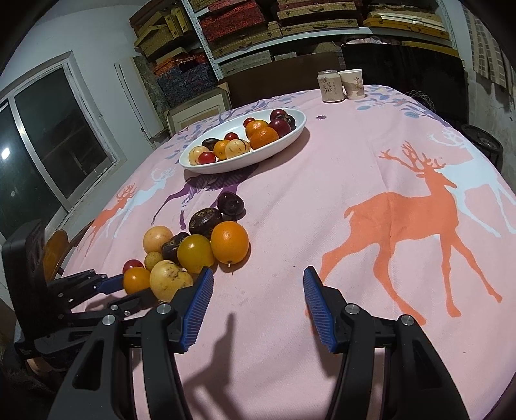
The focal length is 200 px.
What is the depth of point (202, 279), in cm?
10.3
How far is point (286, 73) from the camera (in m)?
1.08
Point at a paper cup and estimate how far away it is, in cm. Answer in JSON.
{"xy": [352, 79], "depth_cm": 38.7}
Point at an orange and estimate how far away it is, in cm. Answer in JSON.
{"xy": [230, 239], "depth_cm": 17.2}
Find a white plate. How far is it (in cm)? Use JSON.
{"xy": [233, 126], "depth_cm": 44.4}
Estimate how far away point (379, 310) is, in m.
0.11
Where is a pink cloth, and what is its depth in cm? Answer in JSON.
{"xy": [257, 362], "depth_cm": 11.2}
